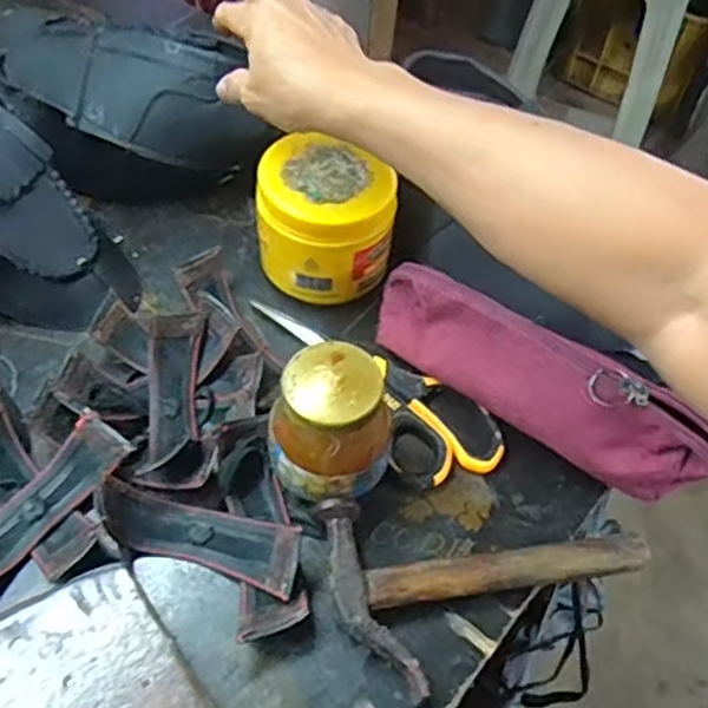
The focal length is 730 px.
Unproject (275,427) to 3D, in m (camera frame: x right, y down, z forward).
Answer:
(-0.044, 0.042, 0.413)

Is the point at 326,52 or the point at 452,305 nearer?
the point at 326,52

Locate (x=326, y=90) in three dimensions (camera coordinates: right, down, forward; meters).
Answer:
(-0.015, -0.145, 0.402)

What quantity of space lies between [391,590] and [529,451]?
0.455 feet

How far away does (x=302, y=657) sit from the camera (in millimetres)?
396

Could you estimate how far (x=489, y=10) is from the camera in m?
2.136

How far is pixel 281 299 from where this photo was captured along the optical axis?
0.540 meters

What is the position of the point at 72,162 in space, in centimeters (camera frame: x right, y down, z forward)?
(-22.6, -15.4, 59.0)

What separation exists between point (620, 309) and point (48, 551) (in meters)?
0.332

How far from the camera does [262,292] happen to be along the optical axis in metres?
0.542

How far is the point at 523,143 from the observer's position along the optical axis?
35.9cm

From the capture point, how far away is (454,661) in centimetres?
39.5

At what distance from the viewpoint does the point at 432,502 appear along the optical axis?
45.4cm

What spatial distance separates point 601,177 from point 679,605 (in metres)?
1.025

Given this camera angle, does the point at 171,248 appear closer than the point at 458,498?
No

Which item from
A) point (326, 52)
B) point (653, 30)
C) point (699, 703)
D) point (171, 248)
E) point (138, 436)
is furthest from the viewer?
point (653, 30)

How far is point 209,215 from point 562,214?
329mm

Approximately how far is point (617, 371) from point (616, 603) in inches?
33.58

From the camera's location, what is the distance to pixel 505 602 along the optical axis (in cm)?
41.6

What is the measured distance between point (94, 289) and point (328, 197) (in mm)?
175

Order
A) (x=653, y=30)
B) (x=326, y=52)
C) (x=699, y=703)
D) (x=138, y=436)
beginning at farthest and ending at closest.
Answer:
(x=653, y=30)
(x=699, y=703)
(x=138, y=436)
(x=326, y=52)

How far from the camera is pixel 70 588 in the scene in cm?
38.8

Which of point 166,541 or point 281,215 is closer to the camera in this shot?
point 166,541
